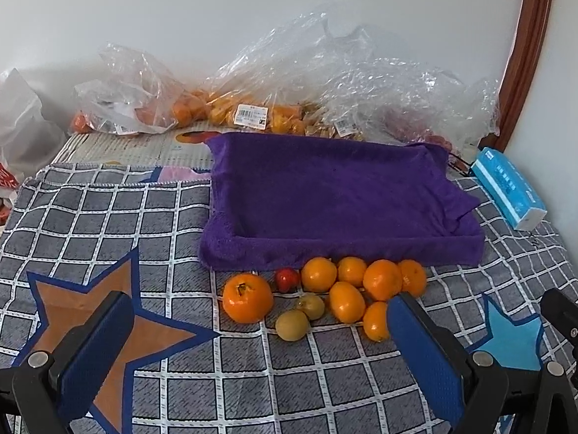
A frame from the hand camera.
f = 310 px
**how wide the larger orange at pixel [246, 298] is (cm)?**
About 4.3cm, judging by the image.

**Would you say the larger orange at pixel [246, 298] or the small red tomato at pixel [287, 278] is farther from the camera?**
The small red tomato is deeper.

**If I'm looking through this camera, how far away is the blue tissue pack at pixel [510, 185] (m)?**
Looks like 0.384m.

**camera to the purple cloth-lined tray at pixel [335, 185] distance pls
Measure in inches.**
Looks like 16.0in.

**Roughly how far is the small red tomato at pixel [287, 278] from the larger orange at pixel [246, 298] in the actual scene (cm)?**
approx 5.0cm

